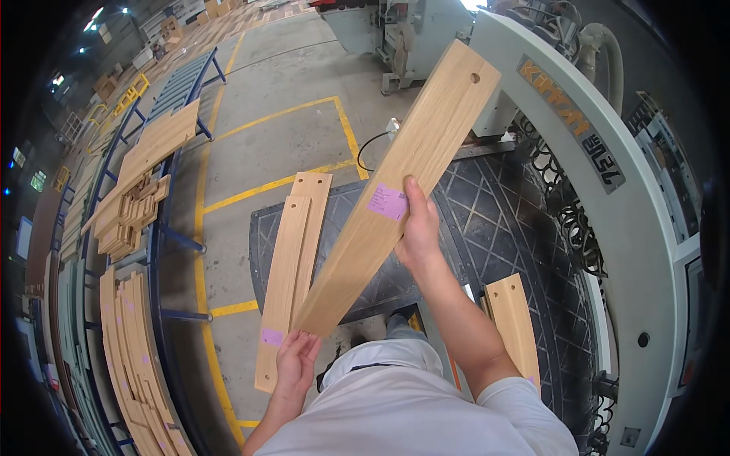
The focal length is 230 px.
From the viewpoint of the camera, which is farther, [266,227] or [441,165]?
[266,227]

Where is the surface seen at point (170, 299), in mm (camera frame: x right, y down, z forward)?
(-1645, 580, 1445)

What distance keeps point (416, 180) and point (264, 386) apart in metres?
0.61

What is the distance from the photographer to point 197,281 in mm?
1401

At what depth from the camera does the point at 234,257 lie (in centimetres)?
144.2

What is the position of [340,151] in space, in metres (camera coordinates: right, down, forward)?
(-0.166, -0.636, 1.758)

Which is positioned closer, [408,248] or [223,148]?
[408,248]

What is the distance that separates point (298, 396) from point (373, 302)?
315 millimetres

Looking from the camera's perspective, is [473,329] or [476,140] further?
[476,140]

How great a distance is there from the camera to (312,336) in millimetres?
440

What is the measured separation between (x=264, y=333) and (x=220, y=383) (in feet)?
4.06

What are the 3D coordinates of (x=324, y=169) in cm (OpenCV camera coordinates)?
(-28.0, -47.0, 168.3)

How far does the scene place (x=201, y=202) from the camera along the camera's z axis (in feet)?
5.34

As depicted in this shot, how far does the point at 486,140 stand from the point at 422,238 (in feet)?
2.45

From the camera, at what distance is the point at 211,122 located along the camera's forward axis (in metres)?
1.98

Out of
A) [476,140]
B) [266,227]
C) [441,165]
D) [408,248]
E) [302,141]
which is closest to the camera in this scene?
[441,165]

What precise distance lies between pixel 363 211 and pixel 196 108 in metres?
1.79

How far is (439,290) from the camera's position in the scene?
311mm

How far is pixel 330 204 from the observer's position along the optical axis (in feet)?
2.25

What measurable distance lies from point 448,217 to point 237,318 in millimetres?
1398

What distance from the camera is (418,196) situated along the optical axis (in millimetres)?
278

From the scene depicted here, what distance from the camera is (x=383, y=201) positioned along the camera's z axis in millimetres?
303

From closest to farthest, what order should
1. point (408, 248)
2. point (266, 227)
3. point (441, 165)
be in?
point (441, 165) < point (408, 248) < point (266, 227)
